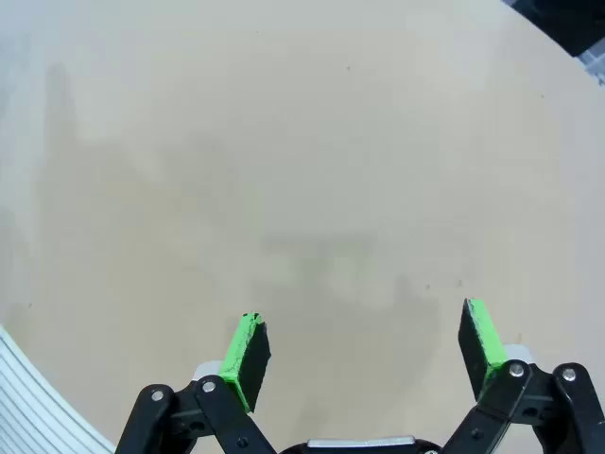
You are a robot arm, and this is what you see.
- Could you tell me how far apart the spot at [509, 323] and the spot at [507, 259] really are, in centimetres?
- I'd say 5.4 cm.
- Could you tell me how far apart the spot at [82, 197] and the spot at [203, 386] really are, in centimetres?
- I'd say 23.6 cm.
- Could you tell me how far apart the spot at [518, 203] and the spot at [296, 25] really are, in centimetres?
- I'd say 24.7 cm.
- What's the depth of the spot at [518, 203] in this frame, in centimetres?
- About 25.2 cm from the camera.
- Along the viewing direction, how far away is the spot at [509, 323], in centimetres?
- Maybe 24.4 cm.
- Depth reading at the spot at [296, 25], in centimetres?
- 26.3 cm or so.
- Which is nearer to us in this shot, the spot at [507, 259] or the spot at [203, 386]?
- The spot at [203, 386] is closest.
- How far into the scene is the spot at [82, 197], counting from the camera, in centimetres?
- The depth is 25.0 cm.
